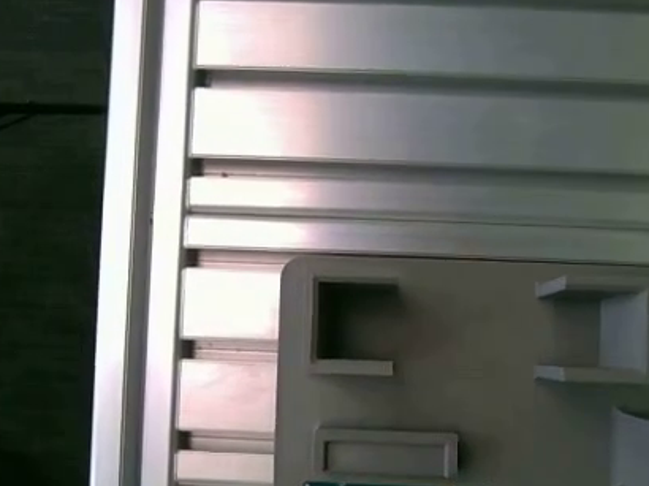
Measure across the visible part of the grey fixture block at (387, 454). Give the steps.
Actual size ≈ 5.7 cm
Edge pixels: (314, 451), (456, 457)
Size in the image = √((456 - 314)² + (457 - 451)²) = 142 px
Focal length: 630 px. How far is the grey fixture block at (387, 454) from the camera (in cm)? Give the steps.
Depth = focal length × actual size / size in the image = 630 × 5.7 / 142 = 25.3 cm
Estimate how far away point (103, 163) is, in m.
1.14
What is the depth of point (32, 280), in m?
1.13
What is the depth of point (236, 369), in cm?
27.3
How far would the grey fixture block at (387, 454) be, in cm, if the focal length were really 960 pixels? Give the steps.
Depth = focal length × actual size / size in the image = 960 × 5.7 / 142 = 38.5 cm
